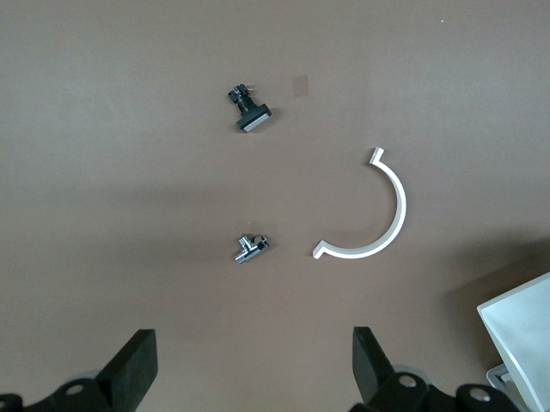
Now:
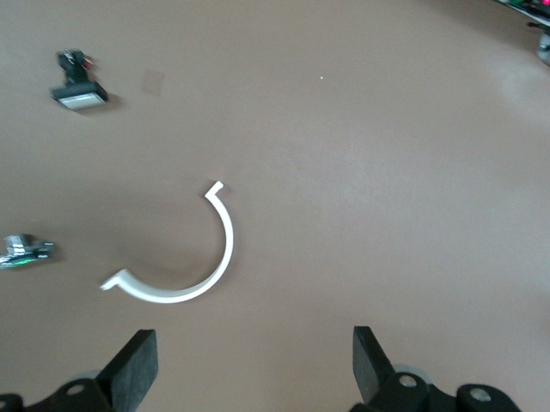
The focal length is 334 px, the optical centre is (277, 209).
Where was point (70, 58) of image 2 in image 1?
[238, 92]
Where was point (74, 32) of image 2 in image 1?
[232, 71]
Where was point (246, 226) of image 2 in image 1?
[409, 177]
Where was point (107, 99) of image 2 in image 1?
[271, 114]
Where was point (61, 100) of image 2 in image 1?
[244, 128]
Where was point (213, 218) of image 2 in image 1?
[380, 179]
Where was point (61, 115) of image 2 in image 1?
[244, 139]
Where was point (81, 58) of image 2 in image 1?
[244, 89]
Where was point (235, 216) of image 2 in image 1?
[398, 172]
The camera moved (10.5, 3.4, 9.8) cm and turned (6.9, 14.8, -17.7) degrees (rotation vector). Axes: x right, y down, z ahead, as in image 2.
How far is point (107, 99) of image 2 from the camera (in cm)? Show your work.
Match in image 1: (271, 114)
Lens distortion: small
Corrected for the turn = (271, 114) rotated by (-6.9, -14.8, 17.7) degrees = (209, 143)
Parallax in x = 209 - 107 = 102 px
Pixels from centre = 209 - 277 = -68 px
Depth = (focal length * move right - pixels from centre * move ahead) / parallax = (334 * 10.5 - (-68) * 9.8) / 102 = (3507 - (-666.4)) / 102 = 4173.4 / 102 = 40.9 cm
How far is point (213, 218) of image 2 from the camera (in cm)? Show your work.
Match in image 1: (380, 179)
Lens distortion: small
Corrected for the turn = (380, 179) rotated by (-6.9, -14.8, 17.7) degrees = (290, 238)
Parallax in x = 290 - 213 = 77 px
Pixels from centre = 290 - 277 = 13 px
Depth = (focal length * move right - pixels from centre * move ahead) / parallax = (334 * 10.5 - 13 * 9.8) / 77 = (3507 - 127.4) / 77 = 3379.6 / 77 = 43.9 cm
